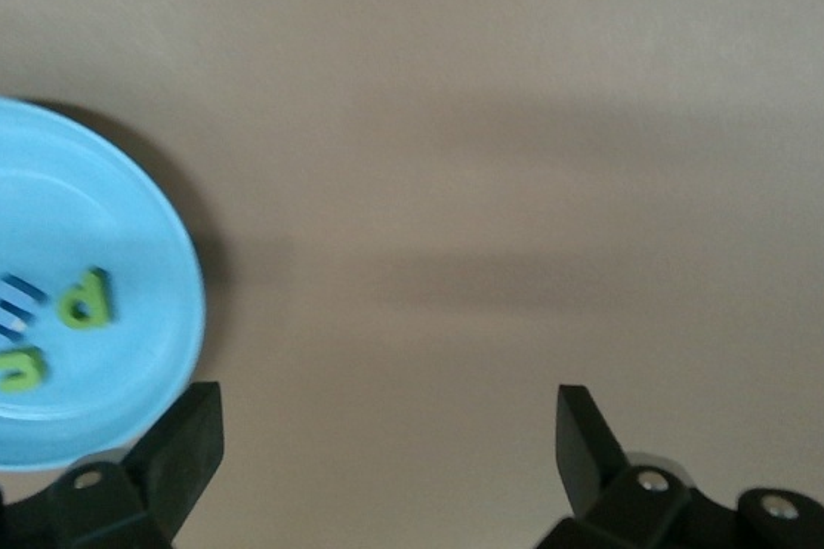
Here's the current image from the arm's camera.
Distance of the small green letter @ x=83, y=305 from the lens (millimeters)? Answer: 308
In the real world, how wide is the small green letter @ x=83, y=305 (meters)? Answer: 0.025
